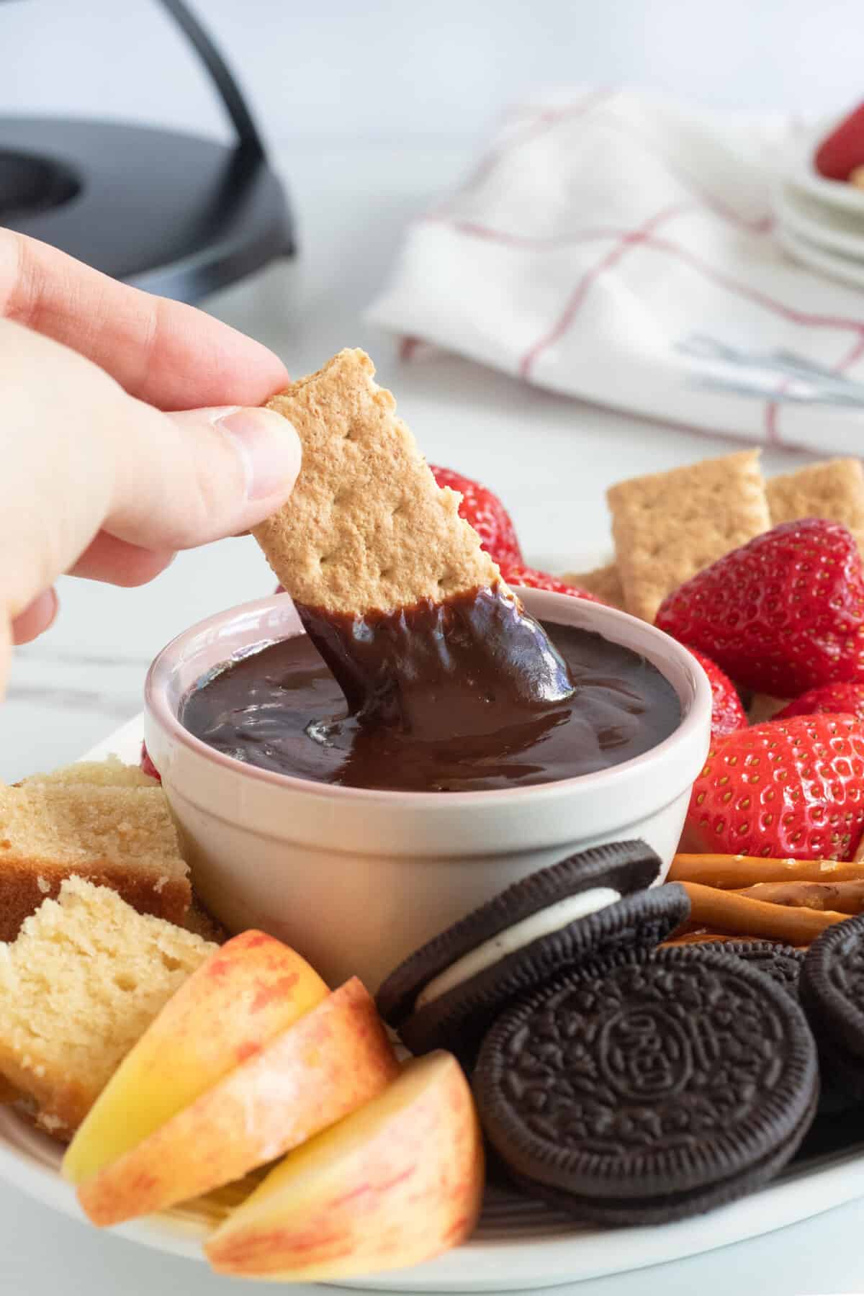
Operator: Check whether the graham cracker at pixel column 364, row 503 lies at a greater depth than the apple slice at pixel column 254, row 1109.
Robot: yes
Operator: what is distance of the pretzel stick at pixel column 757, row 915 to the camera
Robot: approximately 388 mm
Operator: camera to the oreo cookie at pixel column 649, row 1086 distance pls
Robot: approximately 320 mm
